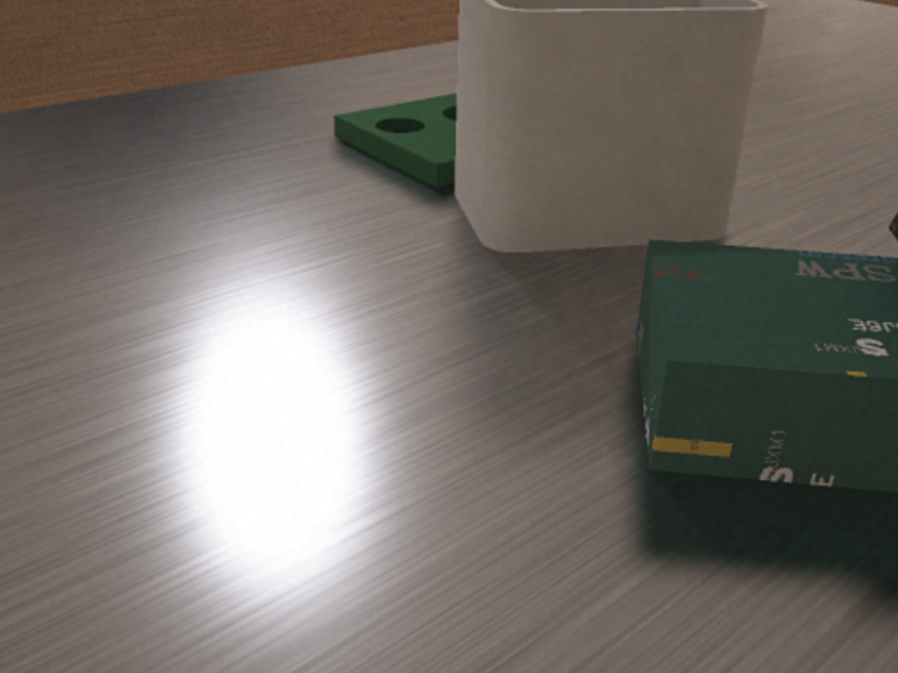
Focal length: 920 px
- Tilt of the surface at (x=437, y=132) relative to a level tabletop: 0 degrees
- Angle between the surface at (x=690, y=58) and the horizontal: 90 degrees
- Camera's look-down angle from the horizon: 30 degrees
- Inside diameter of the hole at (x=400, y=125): 22 millimeters
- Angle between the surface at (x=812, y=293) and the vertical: 90 degrees
